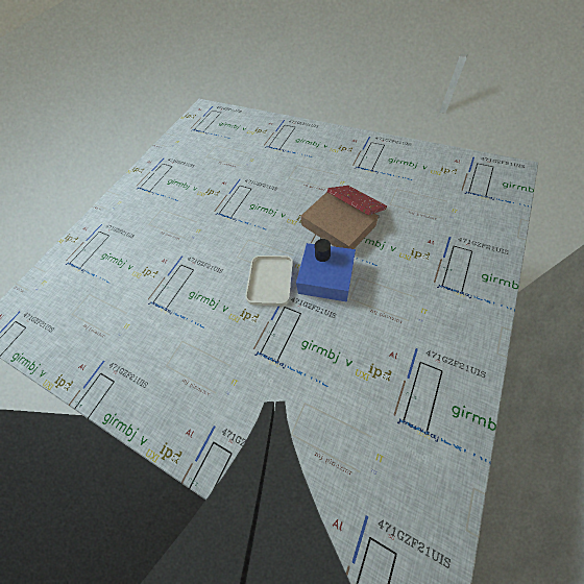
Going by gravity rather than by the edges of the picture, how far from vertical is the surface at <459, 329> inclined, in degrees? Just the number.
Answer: 90
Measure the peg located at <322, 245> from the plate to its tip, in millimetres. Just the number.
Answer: 29
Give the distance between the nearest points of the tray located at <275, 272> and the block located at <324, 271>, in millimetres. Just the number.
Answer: 14
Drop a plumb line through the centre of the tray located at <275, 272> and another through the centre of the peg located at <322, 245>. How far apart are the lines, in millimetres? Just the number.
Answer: 99
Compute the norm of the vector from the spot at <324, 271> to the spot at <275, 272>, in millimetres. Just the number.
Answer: 100
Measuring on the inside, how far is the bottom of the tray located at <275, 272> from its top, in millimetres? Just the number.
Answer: 8
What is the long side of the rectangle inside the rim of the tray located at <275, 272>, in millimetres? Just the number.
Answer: 93
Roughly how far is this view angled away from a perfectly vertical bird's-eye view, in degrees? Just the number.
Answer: 28
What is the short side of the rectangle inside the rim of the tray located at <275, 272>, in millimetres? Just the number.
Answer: 73
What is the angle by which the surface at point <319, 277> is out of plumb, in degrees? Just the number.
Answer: 90
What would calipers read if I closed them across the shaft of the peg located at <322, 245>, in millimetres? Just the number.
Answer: 26
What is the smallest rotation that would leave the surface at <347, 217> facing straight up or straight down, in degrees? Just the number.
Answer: 0
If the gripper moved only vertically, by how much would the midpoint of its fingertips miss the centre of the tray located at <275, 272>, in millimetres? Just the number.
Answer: 250
